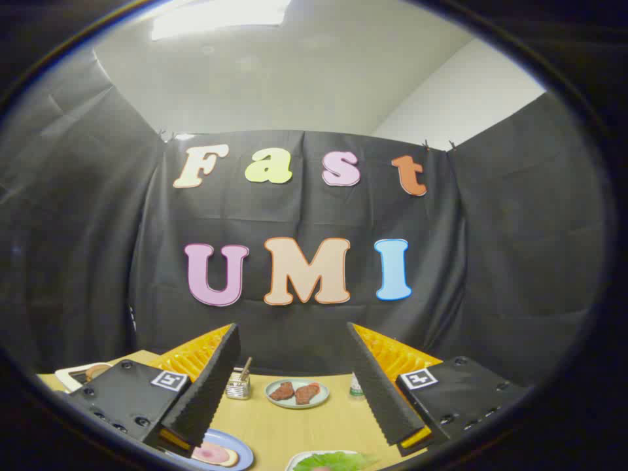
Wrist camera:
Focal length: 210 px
Looking at point x=387, y=104 and point x=150, y=139, the one further back is point x=387, y=104.
Measured point to point, point x=390, y=293 and the little cup seen at x=239, y=385 are 70.9cm apart.
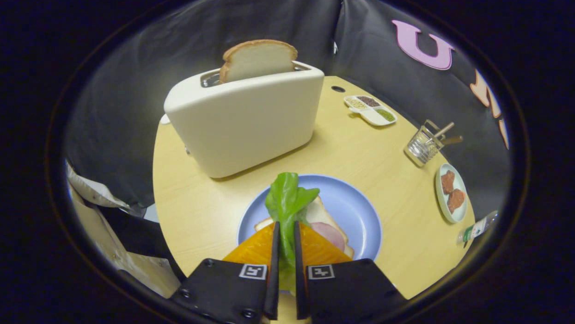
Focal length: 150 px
Looking at the white toaster seen at x=243, y=121 and the blue plate seen at x=352, y=207, the one further back is the blue plate.
Measured point to point, the blue plate seen at x=352, y=207 and the white toaster seen at x=243, y=121 are 20.6cm apart.
